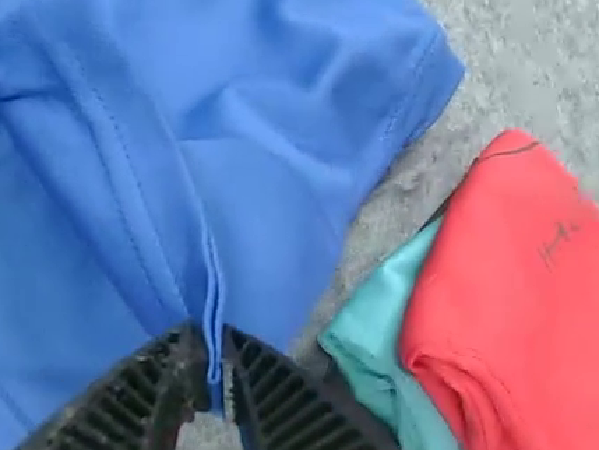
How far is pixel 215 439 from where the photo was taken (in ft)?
0.76

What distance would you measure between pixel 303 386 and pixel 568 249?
19.6cm

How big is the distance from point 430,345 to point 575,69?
22.0cm

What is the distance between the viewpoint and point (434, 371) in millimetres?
196

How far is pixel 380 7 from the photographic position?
236 millimetres

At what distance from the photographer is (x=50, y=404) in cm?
19.1

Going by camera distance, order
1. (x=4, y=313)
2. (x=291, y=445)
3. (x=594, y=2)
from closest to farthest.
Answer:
(x=291, y=445) → (x=4, y=313) → (x=594, y=2)

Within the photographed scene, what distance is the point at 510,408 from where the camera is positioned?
201mm

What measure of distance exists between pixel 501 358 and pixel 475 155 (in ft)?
0.42

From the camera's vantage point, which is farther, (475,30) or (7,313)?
(475,30)

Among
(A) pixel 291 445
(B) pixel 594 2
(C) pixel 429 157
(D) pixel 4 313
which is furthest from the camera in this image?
(B) pixel 594 2

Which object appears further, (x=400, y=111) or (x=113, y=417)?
(x=400, y=111)

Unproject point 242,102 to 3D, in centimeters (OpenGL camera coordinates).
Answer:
(-1.9, 4.0, -21.2)

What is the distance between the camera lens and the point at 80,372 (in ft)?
0.64

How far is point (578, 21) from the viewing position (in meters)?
0.35

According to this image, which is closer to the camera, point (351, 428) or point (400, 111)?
point (351, 428)

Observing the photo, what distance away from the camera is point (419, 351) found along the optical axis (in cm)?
19.6

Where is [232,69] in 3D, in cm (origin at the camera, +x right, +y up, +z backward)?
(-2.3, 5.3, -22.0)

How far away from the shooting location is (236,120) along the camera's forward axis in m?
0.21

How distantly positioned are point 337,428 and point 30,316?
127mm

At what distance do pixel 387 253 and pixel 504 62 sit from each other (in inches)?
4.68

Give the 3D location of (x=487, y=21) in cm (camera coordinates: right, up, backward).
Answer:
(9.0, 9.7, -31.8)

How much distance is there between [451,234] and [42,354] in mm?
149
